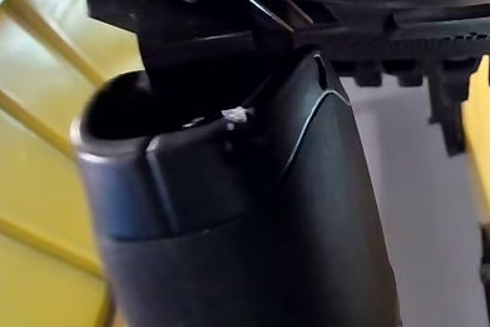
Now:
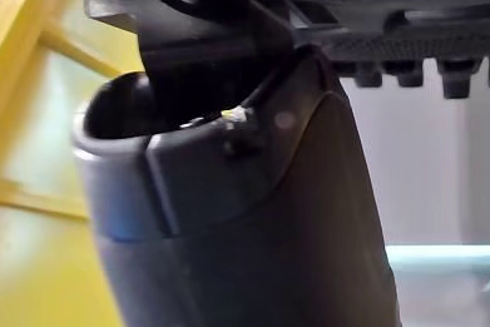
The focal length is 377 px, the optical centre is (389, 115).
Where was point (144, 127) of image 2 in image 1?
on the gripper
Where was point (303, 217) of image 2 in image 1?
on the gripper
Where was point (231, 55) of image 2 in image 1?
on the gripper
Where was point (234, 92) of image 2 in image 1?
on the gripper
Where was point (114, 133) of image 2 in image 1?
on the gripper
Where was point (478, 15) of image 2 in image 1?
on the gripper
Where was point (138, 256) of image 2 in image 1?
on the gripper
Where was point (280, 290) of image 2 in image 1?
on the gripper
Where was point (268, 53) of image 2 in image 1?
on the gripper
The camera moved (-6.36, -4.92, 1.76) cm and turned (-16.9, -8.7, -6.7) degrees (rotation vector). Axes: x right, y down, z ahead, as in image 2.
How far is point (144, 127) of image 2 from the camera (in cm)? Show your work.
In image 1: it moves with the camera, so can't triangulate
Depth ≈ 6.8 cm
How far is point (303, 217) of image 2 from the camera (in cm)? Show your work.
In image 1: it moves with the camera, so can't triangulate
Depth ≈ 5.9 cm
